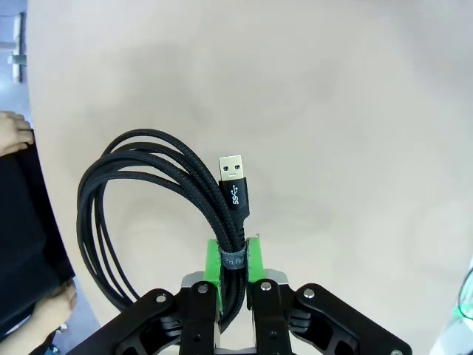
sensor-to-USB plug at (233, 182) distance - 13cm
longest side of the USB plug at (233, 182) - 4cm
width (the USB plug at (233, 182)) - 1cm
